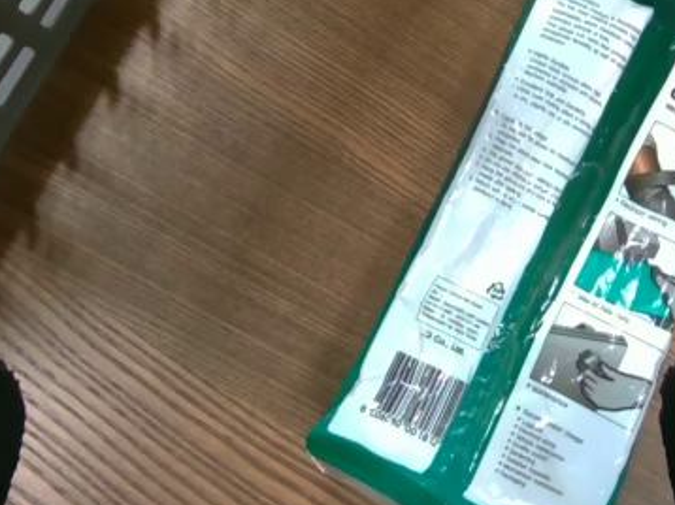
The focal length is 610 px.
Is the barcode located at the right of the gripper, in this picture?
Yep.
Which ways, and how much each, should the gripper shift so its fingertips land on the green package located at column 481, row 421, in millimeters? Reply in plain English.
Estimate: 61 mm to the right, 144 mm down and 124 mm forward.
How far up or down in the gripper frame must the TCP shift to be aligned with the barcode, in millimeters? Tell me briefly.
132 mm down in the tool frame.
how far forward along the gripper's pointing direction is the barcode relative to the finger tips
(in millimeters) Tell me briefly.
Close to 128 mm.
